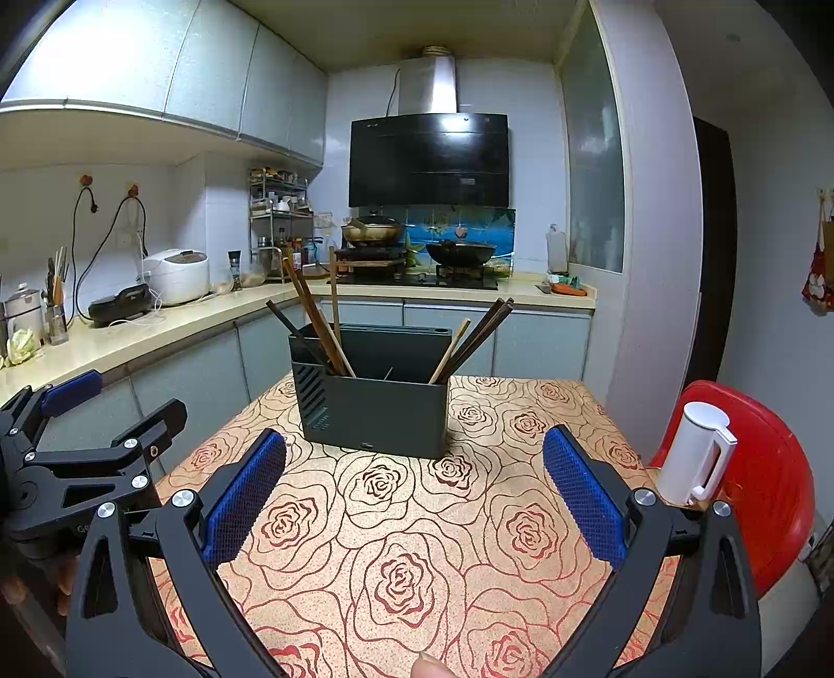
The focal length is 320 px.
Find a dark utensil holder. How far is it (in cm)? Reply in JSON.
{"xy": [386, 408], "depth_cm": 40.3}
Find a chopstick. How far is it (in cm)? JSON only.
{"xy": [438, 370], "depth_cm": 37.6}
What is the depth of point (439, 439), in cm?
40.6
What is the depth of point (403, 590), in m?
0.22
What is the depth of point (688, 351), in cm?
79.7
